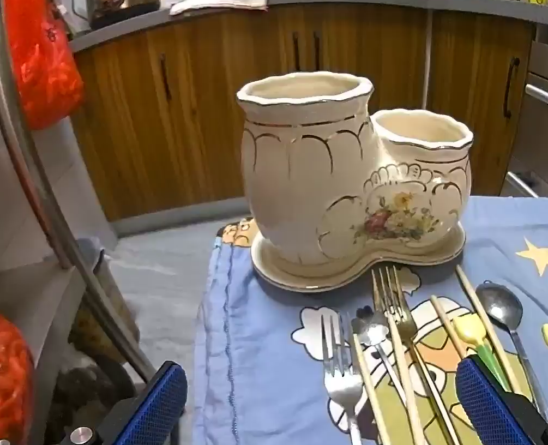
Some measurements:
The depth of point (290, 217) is 20.7 centimeters.
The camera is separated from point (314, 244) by 21.8 centimeters.
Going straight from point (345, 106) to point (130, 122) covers 101.8 centimeters.
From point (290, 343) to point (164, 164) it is 101.6 centimeters.
